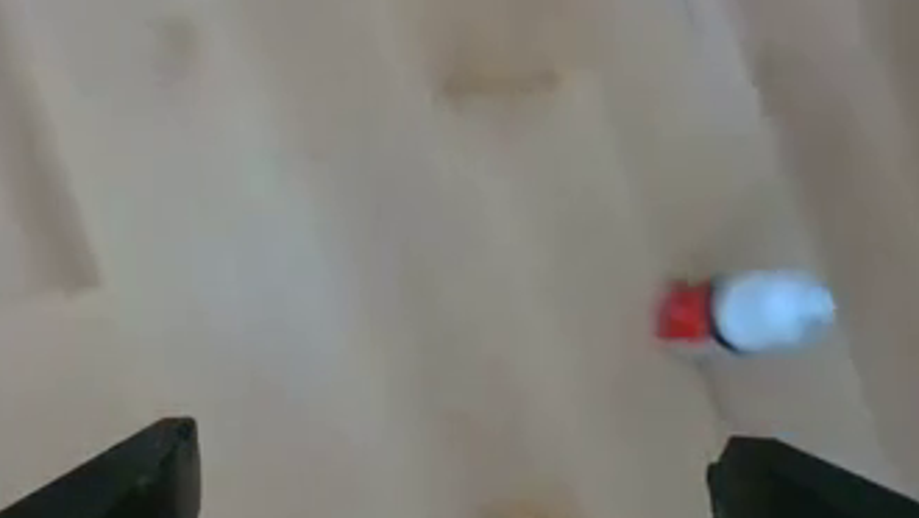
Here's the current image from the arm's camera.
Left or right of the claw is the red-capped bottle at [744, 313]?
right
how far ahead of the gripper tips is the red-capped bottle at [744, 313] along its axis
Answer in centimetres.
9.0
